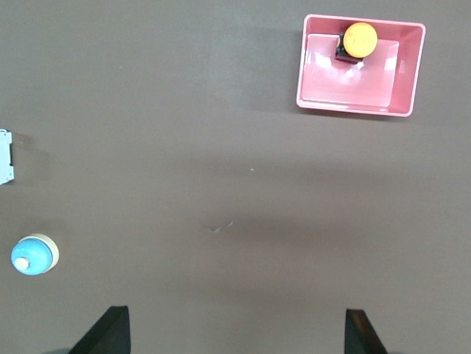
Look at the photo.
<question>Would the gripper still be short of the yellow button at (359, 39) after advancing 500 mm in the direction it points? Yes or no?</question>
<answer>No.</answer>
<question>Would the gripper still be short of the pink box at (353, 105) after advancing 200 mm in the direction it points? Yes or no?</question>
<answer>Yes.</answer>
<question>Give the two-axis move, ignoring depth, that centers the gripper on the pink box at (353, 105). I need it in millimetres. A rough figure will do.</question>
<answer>140 mm to the right, 129 mm up.</answer>
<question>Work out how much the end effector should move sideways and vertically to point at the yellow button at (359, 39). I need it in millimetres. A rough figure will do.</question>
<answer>125 mm to the right, 199 mm up.</answer>
